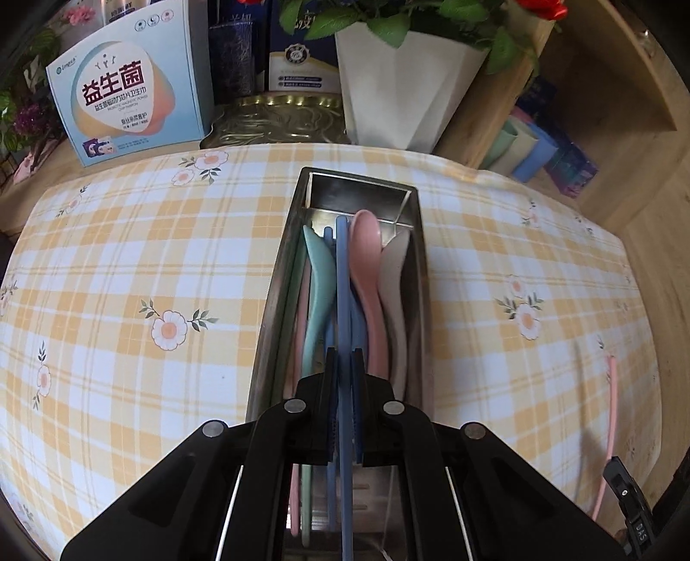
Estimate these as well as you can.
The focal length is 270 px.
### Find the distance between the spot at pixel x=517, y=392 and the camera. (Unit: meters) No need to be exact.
0.18

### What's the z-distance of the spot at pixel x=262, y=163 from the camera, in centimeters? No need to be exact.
25

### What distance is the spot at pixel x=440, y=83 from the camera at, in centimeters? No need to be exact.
19

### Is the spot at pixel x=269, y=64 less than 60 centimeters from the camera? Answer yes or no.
yes

